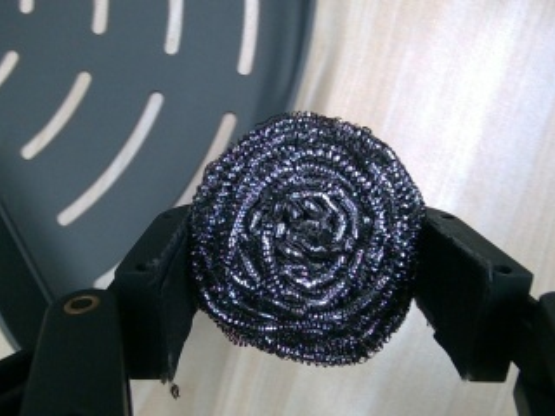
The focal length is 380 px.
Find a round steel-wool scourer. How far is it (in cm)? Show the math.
Location: (307, 217)
Edges: (285, 357), (322, 117)
Size in pixels = √((322 − 285)² + (357 − 117)²) = 243 px
Actual size ≈ 5.6 cm
Depth = focal length × actual size ÷ size in pixels = 380 × 5.6 ÷ 243 = 8.8 cm
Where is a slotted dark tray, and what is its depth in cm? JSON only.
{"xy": [49, 203], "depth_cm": 19.9}
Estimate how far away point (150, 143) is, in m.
0.198
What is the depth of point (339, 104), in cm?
19.7
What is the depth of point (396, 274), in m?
0.086
